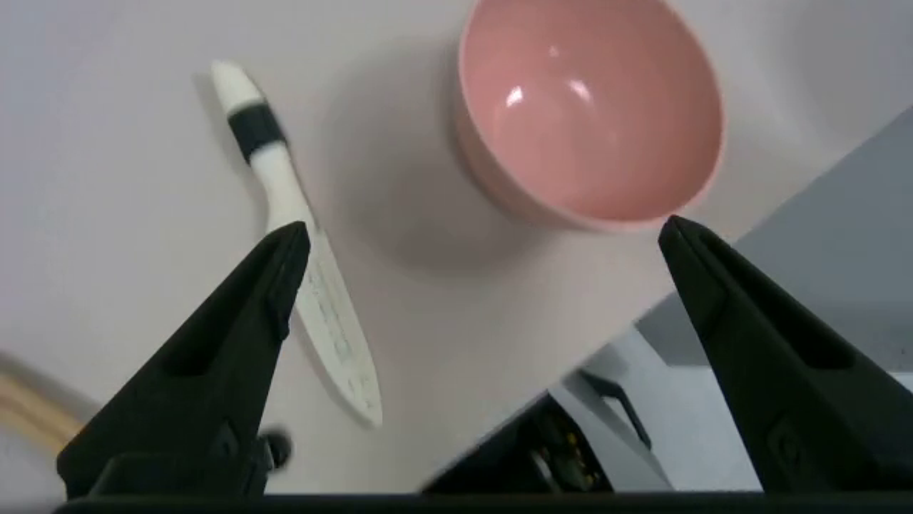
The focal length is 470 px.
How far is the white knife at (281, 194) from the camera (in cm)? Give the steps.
True size ≈ 20.4 cm
Edges: (231, 63), (367, 419)
Size in pixels = √((367 − 231)² + (419 − 63)²) = 381 px
Distance from the camera = focal length × true size ÷ size in pixels = 470 × 20.4 ÷ 381 = 25.2 cm
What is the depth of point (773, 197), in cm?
34.6
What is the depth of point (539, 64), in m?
0.290
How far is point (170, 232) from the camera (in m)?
0.234
